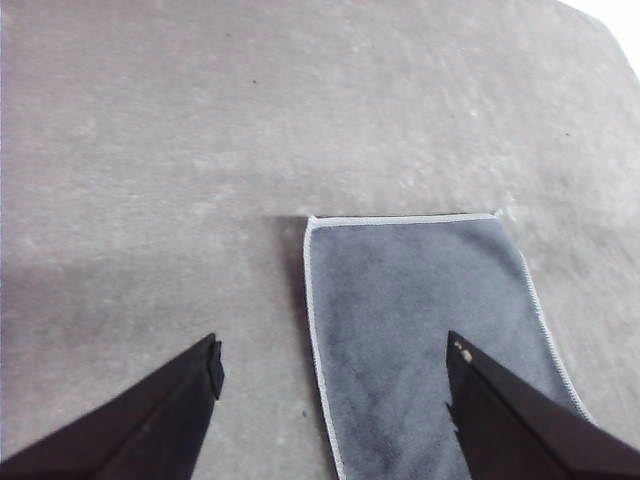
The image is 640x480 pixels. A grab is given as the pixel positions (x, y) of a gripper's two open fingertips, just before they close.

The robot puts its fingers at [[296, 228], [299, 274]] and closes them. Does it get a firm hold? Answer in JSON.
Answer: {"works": false, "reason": "finger_hits_object"}

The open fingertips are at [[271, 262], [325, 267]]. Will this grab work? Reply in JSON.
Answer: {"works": true}

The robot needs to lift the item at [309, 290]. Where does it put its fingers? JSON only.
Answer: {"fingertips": [[292, 290], [321, 285]]}

